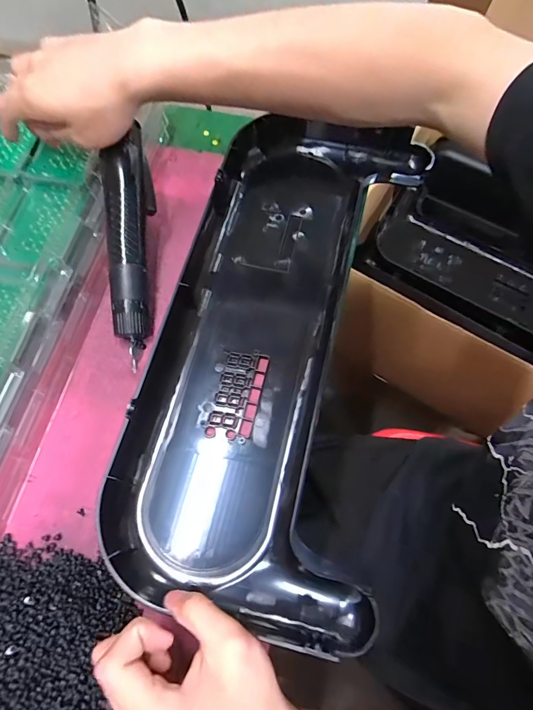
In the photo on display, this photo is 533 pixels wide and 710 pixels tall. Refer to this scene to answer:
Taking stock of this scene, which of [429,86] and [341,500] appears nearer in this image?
[429,86]

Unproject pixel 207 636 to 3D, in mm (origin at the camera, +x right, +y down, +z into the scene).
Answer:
(-35, 167, 210)

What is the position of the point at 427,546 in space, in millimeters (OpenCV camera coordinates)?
(196, 236, 448)

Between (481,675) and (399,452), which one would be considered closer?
(481,675)

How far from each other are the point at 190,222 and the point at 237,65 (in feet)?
0.558

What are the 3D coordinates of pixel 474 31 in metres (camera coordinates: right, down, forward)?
(0.138, -0.212, 0.280)

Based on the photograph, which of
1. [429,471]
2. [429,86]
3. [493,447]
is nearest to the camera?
[429,86]

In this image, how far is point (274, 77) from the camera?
0.293 m

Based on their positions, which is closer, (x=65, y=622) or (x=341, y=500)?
(x=65, y=622)

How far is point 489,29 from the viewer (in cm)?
28.1

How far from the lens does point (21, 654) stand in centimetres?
23.7

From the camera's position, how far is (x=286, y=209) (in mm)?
444

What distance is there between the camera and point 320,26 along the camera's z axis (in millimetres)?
283

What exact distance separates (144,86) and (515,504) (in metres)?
0.422

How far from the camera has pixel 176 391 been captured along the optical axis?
0.339 metres

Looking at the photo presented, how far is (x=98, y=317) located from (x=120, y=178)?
0.410 feet

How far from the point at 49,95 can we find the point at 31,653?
1.313ft

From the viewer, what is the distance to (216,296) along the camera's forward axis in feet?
1.265

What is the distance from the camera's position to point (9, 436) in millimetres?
303

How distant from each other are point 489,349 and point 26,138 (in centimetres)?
67.7

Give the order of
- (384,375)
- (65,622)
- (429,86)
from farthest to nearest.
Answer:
1. (384,375)
2. (429,86)
3. (65,622)

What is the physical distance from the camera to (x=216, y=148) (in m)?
0.502

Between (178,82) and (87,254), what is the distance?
6.58 inches
